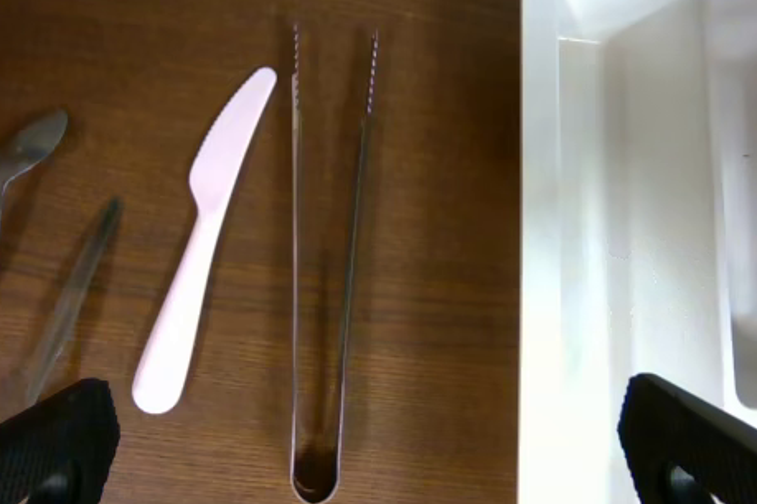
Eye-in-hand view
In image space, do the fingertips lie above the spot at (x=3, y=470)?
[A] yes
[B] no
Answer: [A]
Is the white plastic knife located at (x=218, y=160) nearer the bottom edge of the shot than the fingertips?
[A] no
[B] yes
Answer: [A]
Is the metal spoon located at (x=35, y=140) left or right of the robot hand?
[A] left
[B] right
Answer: [A]
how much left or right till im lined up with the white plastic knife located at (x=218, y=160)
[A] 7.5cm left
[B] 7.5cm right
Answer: [A]
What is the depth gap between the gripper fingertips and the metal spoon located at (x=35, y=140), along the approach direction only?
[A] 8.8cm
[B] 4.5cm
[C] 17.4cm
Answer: [C]
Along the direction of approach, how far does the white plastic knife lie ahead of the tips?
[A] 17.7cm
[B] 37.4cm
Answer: [A]
